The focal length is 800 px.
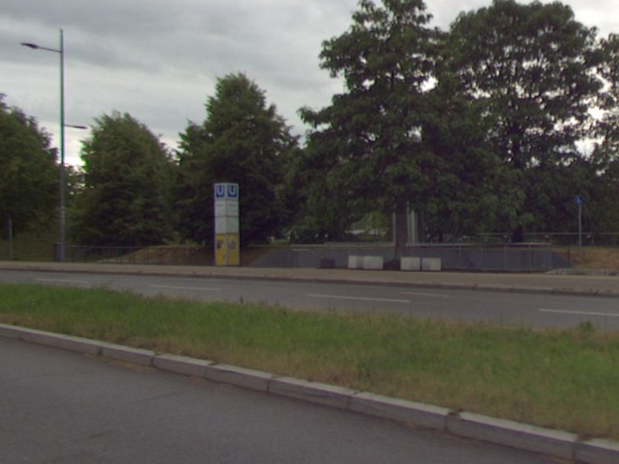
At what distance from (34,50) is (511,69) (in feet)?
73.3

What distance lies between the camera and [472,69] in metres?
40.9

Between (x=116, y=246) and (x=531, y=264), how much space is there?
2674cm

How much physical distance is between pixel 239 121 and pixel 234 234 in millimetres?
5683

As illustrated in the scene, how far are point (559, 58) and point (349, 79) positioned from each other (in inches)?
537

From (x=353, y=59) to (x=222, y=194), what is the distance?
8870 mm

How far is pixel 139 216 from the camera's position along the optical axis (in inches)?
2009

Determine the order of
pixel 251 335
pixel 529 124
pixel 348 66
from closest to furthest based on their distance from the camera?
pixel 251 335 < pixel 348 66 < pixel 529 124

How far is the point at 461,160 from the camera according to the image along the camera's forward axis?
29725mm

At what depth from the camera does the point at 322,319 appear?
11117 millimetres

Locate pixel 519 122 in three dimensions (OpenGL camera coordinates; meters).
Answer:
(10.39, 5.30, -38.66)

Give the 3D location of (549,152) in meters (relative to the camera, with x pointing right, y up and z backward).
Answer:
(12.45, 4.05, -40.15)

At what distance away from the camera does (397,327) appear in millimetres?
10242

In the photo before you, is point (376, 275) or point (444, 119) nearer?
point (376, 275)

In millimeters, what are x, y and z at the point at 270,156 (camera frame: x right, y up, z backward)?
(-1734, 3584, -40348)

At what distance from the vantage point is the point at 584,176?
38.2 metres

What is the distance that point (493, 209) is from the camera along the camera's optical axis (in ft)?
91.6

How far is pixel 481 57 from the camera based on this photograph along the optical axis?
134 ft

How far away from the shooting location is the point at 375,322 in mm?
10960

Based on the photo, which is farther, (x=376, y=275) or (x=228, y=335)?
(x=376, y=275)

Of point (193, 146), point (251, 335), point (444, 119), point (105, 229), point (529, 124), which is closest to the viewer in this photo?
point (251, 335)

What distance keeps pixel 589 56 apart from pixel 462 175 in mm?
15008

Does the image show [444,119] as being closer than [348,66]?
Yes
